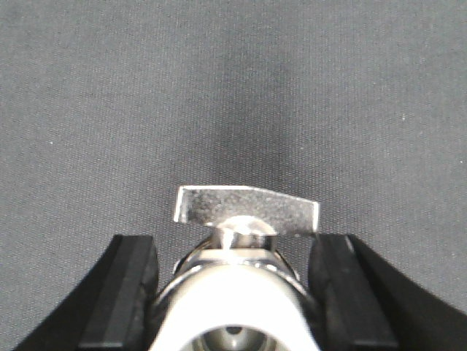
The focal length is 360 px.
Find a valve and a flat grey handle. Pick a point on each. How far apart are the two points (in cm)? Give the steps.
Valve: pixel (233, 293), depth ≈ 8.5 cm
Flat grey handle: pixel (247, 210), depth ≈ 10.8 cm
Gap across the image ≈ 1.7 cm
Depth gap = 10.8 - 8.5 = 2.3 cm
Total distance = sqrt(gap across the image^2 + depth gap^2) = sqrt(1.7^2 + 2.3^2) = 2.9 cm
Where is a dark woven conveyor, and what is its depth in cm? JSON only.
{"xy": [233, 88], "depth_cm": 28.8}
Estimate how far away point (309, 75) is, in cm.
28.3
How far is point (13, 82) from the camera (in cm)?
29.8
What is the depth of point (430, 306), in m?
0.076
